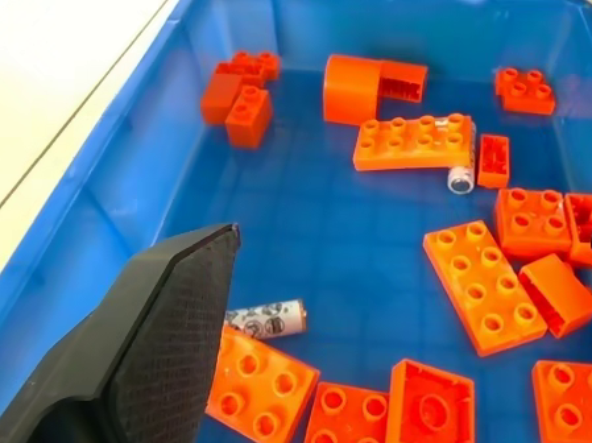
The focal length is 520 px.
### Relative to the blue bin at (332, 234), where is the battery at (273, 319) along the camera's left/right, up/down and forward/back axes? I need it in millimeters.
left by 21, down by 32, back by 41

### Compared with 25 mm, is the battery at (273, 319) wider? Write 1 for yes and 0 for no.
0

